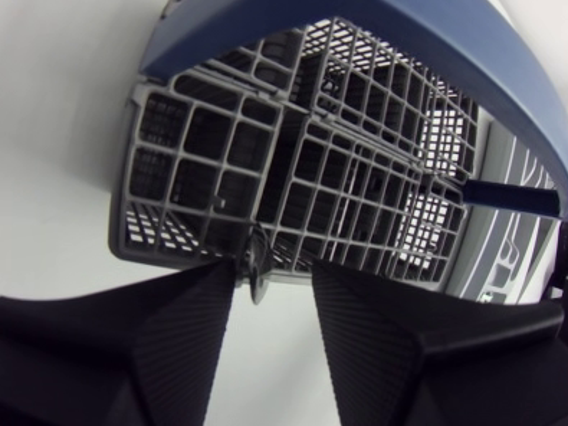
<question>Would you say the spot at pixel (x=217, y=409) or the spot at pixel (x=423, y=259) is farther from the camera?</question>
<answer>The spot at pixel (x=217, y=409).</answer>
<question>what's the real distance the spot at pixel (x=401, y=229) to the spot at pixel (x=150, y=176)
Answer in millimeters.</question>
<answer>About 141 millimetres.</answer>
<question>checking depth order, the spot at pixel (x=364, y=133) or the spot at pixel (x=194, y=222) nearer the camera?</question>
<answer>The spot at pixel (x=194, y=222).</answer>
